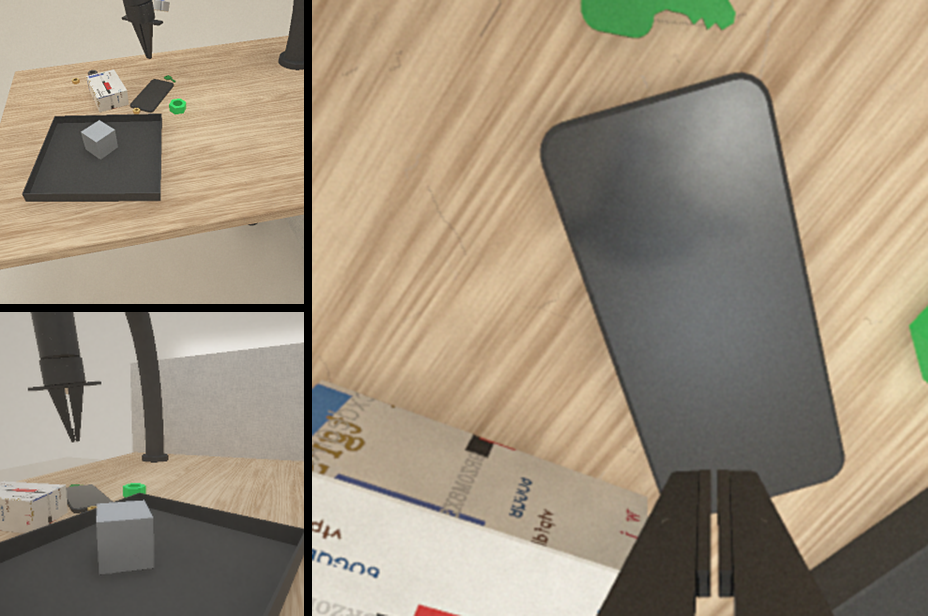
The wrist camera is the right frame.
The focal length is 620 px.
How far ahead of your fingertips is the phone at column 700, row 281, counting only the way the gripper faces, in inches? Leave out the unit.

4

The box at column 410, row 564 is on the left or the right of the end effector?

left

camera image wise should i go up or down to be aiming at the box at column 410, row 564

down

Approach-axis distance from fingertips to the box at column 410, row 564, please. Report lengths in inches. Leave out the unit.

2

